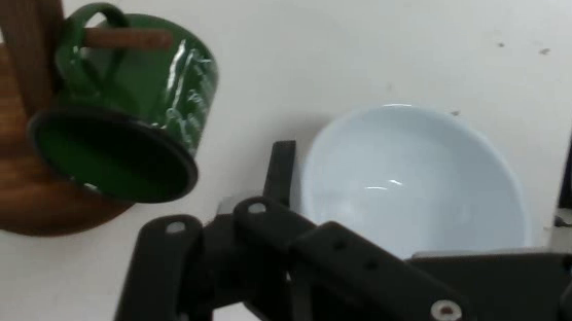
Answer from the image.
Q1. To slide the green mug toward the centre of the photo, which side of it should I push, right or left?
A1. Left.

Q2. If the robot turns its camera a little to the right, does the green mug move toward the middle of the view?
A2. No.

